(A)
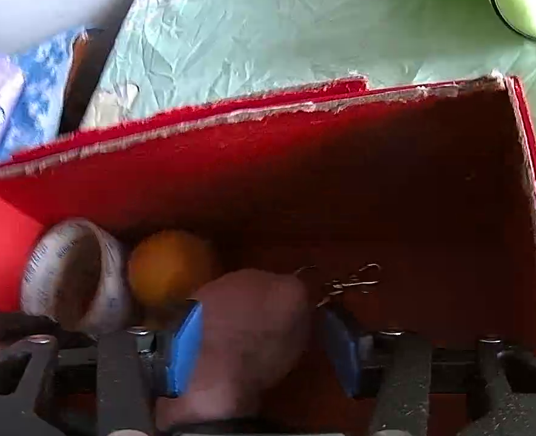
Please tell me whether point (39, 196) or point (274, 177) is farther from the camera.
Point (39, 196).

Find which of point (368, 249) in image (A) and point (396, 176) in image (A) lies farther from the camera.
Point (368, 249) in image (A).

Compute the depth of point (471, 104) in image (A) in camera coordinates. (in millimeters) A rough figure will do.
141 millimetres.

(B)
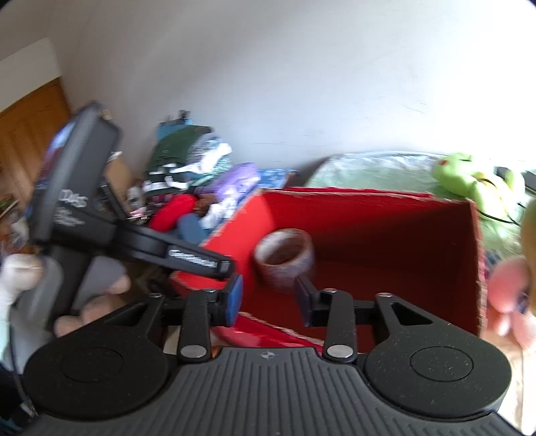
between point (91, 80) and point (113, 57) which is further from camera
Point (91, 80).

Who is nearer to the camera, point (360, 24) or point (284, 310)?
Point (284, 310).

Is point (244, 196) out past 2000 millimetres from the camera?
Nope.

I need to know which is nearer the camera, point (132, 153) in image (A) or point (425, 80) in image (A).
Point (132, 153) in image (A).

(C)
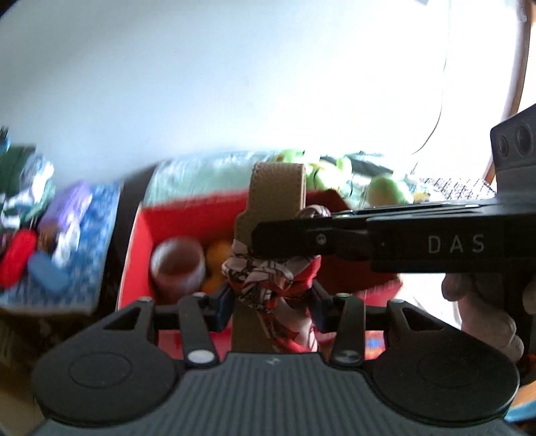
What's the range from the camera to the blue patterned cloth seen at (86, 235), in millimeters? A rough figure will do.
456 millimetres.

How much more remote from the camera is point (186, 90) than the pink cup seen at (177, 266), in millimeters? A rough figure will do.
193 millimetres.

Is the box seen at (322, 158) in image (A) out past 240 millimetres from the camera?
Nope.

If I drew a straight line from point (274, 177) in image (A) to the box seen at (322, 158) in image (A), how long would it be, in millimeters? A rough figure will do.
28 millimetres.

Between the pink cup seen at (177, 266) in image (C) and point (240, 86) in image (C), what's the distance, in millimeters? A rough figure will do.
510 millimetres.

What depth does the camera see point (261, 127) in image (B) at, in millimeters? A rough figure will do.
830 millimetres.

